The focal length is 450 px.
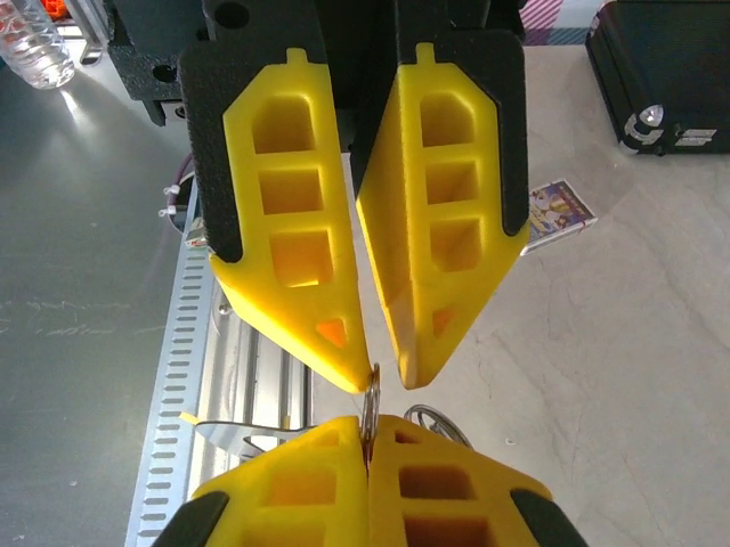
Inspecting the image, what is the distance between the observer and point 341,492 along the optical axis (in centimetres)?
6.4

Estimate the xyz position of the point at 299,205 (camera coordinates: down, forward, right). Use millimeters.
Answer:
(-14, 87, -12)

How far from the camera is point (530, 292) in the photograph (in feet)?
1.421

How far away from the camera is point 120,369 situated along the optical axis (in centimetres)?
39.6

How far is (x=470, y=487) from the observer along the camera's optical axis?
6.5 cm

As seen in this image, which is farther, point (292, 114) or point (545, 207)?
point (545, 207)

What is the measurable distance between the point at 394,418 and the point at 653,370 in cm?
40.2

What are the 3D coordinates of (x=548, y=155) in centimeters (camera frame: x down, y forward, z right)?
(-13.9, 51.7, 21.8)

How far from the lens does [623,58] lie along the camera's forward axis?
508 millimetres

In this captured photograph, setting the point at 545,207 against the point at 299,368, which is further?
the point at 545,207

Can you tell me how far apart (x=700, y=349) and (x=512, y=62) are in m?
0.436

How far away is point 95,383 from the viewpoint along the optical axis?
0.390m

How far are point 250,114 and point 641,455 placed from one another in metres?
0.416

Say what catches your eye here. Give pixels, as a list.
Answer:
- keyring (437, 423)

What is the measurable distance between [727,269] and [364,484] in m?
0.529

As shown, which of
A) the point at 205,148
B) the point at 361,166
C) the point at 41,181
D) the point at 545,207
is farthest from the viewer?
the point at 41,181

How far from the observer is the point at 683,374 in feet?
1.292

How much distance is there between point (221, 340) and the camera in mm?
410
